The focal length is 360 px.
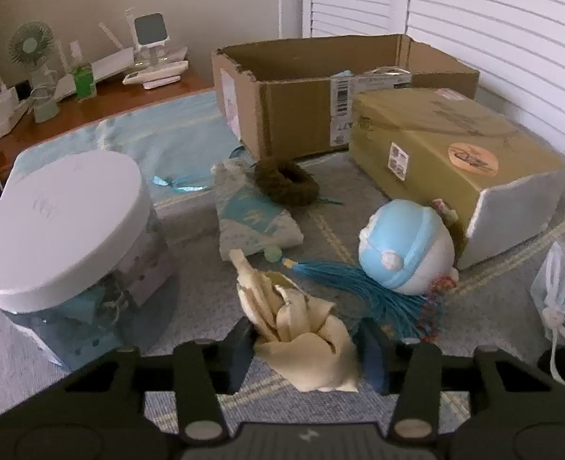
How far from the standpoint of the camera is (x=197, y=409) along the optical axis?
67mm

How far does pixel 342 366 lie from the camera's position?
0.127 metres

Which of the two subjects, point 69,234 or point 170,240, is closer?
point 69,234

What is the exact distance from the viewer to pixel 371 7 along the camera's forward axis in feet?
1.953

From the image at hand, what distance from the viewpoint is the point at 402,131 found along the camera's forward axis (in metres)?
0.199

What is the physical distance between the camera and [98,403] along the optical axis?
0.062 m

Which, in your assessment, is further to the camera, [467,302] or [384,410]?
[467,302]

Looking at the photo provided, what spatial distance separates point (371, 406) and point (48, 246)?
0.489ft

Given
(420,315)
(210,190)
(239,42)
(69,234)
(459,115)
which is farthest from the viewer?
(239,42)

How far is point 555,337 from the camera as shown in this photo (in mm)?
126

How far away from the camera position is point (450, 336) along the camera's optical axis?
0.157m

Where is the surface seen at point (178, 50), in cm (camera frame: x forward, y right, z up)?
(75.2, -25.4, 42.8)

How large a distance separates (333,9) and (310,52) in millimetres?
509

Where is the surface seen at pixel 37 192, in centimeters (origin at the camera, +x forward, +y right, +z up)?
(14.8, -12.4, 2.0)

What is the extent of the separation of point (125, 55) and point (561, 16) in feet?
2.715

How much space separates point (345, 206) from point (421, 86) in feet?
0.430

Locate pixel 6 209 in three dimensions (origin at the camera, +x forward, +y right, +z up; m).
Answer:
(0.140, -0.140, 0.011)

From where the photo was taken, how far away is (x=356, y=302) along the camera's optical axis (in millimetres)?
177

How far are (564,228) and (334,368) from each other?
8.61 inches

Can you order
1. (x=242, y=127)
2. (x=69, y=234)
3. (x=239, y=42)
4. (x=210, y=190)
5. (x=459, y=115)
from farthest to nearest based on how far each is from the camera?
(x=239, y=42)
(x=242, y=127)
(x=210, y=190)
(x=459, y=115)
(x=69, y=234)

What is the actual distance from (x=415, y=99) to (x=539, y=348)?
18.2 centimetres

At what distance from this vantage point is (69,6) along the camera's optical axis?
62.6cm

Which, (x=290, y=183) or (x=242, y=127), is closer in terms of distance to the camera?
(x=290, y=183)
